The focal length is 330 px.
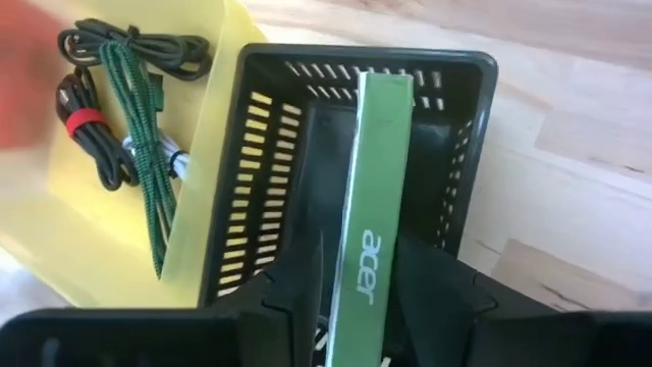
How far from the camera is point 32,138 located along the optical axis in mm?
301

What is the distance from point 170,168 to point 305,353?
0.192 meters

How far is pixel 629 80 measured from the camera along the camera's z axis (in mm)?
141

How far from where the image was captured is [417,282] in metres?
0.084

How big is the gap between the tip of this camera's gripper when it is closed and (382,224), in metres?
0.017

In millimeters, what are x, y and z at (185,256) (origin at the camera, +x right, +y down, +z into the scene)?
(-71, 35, 165)

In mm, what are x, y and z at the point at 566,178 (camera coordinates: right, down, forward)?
(110, -3, 150)

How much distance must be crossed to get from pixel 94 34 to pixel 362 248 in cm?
28.6

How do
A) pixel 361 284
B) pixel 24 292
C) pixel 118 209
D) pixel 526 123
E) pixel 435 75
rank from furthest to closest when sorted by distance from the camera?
pixel 24 292 > pixel 118 209 > pixel 526 123 > pixel 435 75 > pixel 361 284

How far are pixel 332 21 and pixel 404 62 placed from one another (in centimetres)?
9.0

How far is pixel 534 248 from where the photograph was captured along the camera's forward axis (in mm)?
155

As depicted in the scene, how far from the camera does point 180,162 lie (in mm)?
225

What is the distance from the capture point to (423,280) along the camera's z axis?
81mm

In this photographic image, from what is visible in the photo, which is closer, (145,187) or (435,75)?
(435,75)

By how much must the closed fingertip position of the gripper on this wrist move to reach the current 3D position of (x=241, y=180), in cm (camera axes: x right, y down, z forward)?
(-5.4, -2.1, 5.7)

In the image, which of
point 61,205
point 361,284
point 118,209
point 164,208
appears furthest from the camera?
point 61,205

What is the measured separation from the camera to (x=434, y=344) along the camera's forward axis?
0.076m

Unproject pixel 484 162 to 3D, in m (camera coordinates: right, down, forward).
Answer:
(0.078, -0.012, 0.165)

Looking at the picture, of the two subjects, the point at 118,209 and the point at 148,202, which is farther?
the point at 118,209

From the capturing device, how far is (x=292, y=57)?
14.9cm

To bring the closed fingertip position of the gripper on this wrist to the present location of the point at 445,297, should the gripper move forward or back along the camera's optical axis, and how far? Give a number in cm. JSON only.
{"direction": "back", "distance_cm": 3.9}

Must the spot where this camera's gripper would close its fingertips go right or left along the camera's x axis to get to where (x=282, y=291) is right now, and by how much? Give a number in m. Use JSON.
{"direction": "left", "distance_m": 0.019}

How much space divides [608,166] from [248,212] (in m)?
0.170

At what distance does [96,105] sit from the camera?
27.0 centimetres

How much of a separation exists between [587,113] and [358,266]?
13.2cm

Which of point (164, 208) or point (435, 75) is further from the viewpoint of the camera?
point (164, 208)

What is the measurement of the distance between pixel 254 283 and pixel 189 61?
0.201 m
